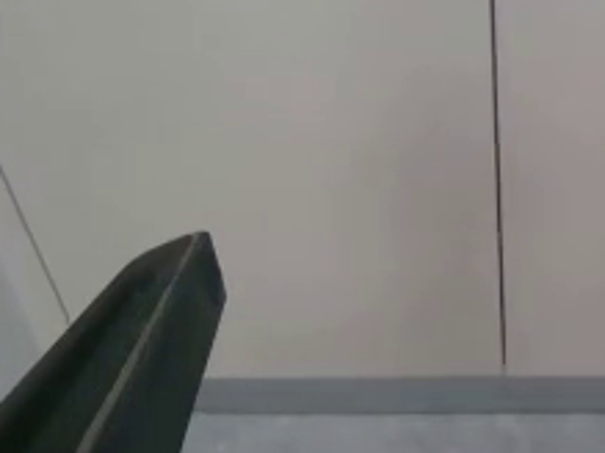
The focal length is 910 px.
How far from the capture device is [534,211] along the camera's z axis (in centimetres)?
73.1

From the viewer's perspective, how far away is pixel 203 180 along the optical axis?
2.529ft

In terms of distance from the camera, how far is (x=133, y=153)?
0.765 m

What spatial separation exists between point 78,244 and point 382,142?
0.295m

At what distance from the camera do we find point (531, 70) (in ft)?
2.133

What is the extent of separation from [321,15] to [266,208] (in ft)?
0.609

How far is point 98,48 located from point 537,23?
319 millimetres

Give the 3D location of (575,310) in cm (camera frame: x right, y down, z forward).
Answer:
(24.6, 7.6, 79.3)

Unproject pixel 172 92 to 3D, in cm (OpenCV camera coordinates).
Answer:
(-9.4, -9.9, 72.2)

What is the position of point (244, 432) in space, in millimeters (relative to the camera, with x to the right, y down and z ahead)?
(-64, 231, 1028)

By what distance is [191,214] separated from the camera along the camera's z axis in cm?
79.5

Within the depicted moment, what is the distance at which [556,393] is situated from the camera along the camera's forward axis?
0.949 metres

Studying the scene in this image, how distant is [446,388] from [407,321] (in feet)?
0.506

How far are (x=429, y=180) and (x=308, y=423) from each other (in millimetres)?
398

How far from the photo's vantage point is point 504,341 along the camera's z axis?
832 millimetres

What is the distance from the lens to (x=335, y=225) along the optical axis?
77.7 cm

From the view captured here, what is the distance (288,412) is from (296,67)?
0.474 meters

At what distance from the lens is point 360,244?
78.5 cm
